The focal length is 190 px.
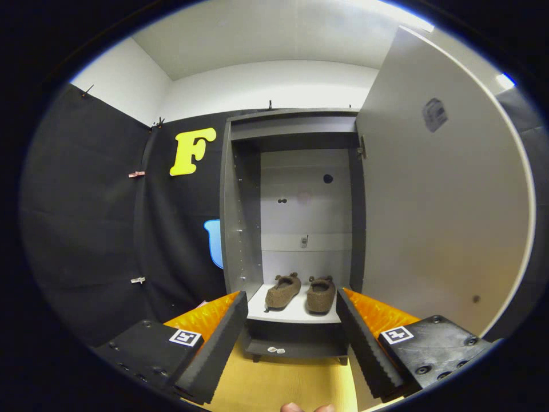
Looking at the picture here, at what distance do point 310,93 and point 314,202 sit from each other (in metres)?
0.81

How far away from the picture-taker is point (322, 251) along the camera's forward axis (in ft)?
2.22

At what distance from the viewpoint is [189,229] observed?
913 mm

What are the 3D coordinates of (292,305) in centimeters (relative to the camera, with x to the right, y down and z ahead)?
(4.6, 33.1, 47.4)

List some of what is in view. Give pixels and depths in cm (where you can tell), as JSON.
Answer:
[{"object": "tall grey shoe cabinet", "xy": [239, 217], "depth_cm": 53.8}, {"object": "white bottom shelf", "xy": [294, 313], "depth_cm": 42.4}, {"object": "wooden floor", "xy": [289, 386]}]

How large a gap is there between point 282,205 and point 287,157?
0.729 ft

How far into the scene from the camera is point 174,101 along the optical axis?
107.2 cm

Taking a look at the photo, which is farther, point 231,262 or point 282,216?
point 282,216

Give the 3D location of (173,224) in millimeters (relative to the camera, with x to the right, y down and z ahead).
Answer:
(-549, 108, 910)

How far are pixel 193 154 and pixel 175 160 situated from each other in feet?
0.40

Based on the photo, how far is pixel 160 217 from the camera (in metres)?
0.90

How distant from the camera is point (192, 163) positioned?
952 millimetres

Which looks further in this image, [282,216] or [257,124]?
[282,216]

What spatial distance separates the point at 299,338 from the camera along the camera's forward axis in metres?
0.50

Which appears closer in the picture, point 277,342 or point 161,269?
point 277,342

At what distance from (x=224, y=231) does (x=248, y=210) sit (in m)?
0.17

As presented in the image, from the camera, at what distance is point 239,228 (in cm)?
53.4

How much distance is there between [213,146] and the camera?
0.94 meters
